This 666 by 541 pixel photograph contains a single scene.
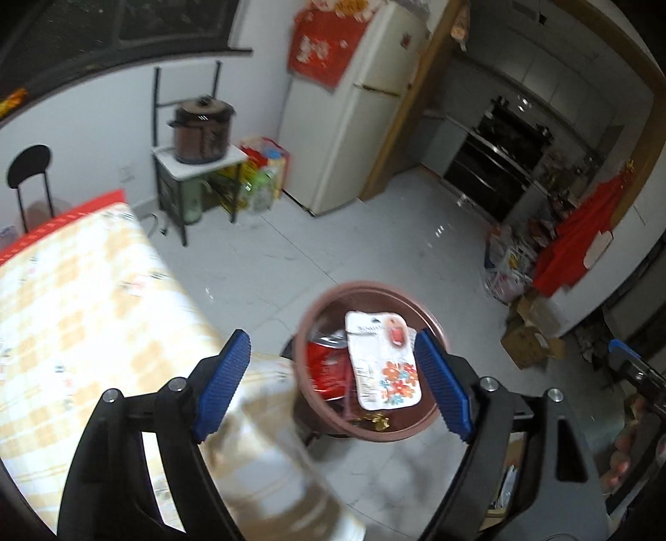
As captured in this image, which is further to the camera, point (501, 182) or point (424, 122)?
point (501, 182)

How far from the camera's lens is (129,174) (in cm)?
96.0

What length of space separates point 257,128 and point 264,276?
0.991 m

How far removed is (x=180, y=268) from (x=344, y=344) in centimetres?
105.1

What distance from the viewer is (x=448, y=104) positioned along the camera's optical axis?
100.48 inches

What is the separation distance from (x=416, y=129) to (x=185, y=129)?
6.394ft

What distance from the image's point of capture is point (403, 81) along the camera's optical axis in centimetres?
116.6

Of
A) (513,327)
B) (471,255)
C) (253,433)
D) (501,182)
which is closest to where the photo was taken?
(253,433)

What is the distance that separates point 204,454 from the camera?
0.156 metres

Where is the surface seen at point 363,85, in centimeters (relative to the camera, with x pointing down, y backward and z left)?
(-86.3, -99.7, -14.3)

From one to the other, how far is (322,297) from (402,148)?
176.7cm

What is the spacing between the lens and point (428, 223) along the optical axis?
205.2 centimetres

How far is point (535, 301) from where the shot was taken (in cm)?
133.8

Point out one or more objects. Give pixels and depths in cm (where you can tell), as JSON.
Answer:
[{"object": "yellow checked cloth", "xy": [75, 300]}, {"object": "red wrapper", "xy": [327, 368], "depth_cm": 37.5}, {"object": "gold foil scrap", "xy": [374, 420], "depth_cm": 35.6}, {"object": "brown round basin", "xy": [316, 308], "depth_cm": 36.7}]

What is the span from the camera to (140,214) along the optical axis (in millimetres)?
1152

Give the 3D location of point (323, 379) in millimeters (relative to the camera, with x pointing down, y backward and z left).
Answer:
(172, -366, 15)

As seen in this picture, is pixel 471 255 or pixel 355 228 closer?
pixel 355 228

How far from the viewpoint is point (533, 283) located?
1326 millimetres
